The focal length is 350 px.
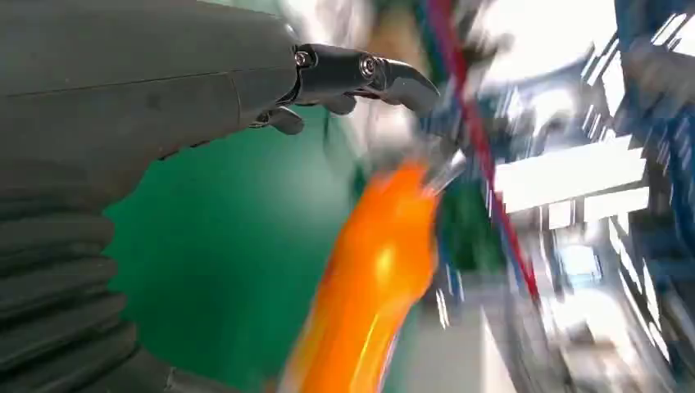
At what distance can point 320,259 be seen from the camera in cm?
58.5

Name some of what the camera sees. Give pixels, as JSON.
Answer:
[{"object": "bottle", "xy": [370, 287]}]

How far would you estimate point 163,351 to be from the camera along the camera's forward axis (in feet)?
1.03

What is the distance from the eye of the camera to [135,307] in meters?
0.30

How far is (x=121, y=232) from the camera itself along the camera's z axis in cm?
30.9

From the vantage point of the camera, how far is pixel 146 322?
306 millimetres
